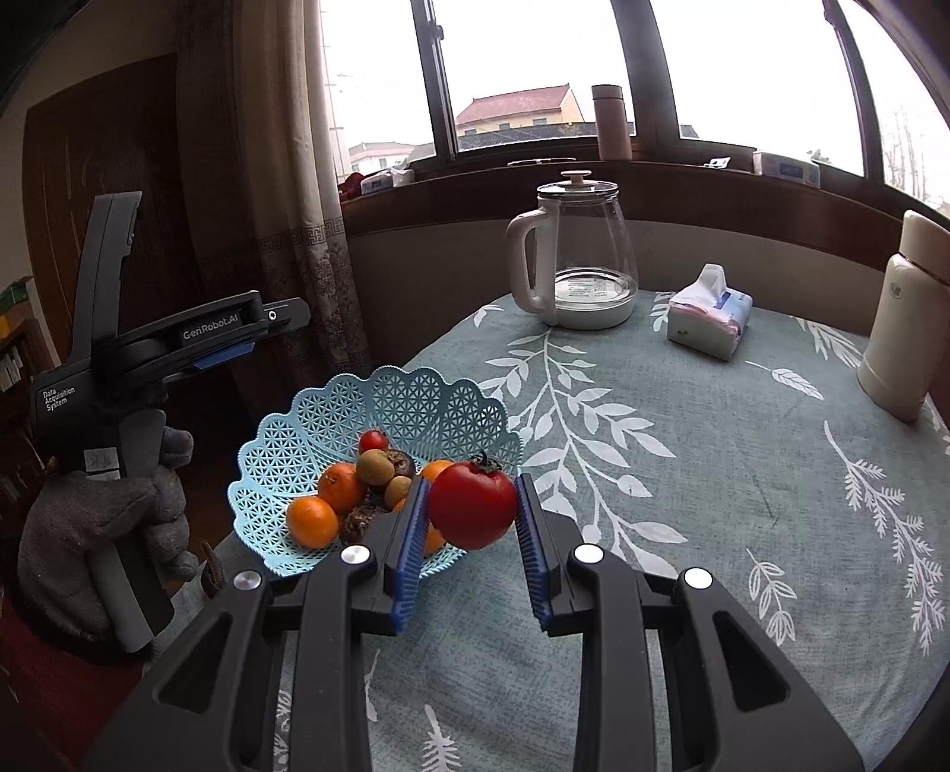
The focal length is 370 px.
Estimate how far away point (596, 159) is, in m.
0.636
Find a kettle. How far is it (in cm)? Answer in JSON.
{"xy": [585, 266], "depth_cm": 45.8}
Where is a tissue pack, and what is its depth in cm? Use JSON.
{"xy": [707, 317], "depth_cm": 35.8}
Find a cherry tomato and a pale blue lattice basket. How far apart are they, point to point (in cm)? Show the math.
Cherry tomato: at (473, 502), depth ≈ 10.7 cm
Pale blue lattice basket: at (430, 419), depth ≈ 32.4 cm
Gap across the image ≈ 3.8 cm
Depth gap = 32.4 − 10.7 = 21.7 cm
Total distance = √(gap across the image² + depth gap²) = √(3.8² + 21.7²) = 22.0 cm
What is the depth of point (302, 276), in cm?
100.1
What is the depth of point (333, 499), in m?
0.239
